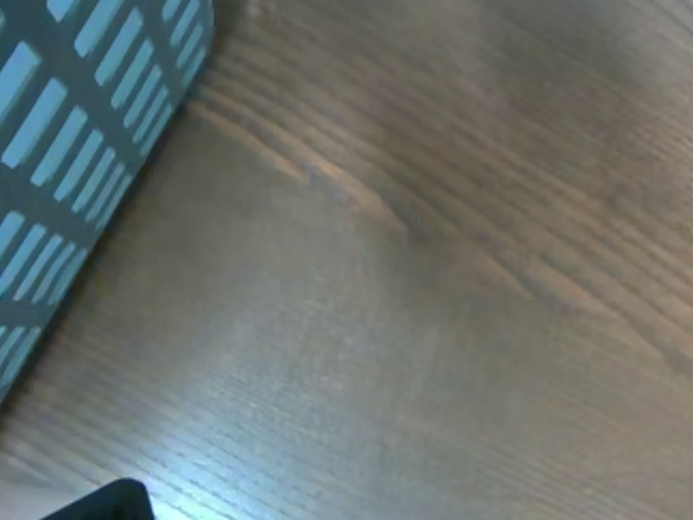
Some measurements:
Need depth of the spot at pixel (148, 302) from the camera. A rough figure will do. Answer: 37cm
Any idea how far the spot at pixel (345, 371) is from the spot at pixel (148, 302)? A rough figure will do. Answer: 10cm
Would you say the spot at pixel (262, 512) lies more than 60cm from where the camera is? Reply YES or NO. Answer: NO
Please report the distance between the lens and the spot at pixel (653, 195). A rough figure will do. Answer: 38cm
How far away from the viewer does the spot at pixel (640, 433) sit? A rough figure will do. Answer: 36cm
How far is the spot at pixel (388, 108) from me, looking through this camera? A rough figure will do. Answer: 39cm
